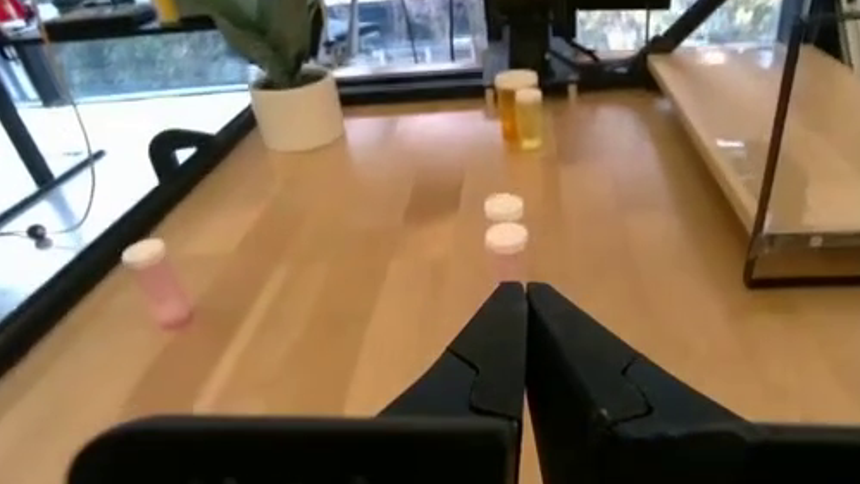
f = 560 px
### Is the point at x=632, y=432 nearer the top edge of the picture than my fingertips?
no

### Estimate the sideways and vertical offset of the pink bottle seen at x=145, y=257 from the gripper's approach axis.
0.227 m to the left / 0.096 m down

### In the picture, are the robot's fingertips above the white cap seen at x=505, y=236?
no

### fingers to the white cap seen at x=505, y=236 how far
0.239 m

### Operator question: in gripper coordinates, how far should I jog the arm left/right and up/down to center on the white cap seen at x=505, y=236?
0.009 m to the right / 0.076 m down

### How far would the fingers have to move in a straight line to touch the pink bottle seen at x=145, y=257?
0.342 m

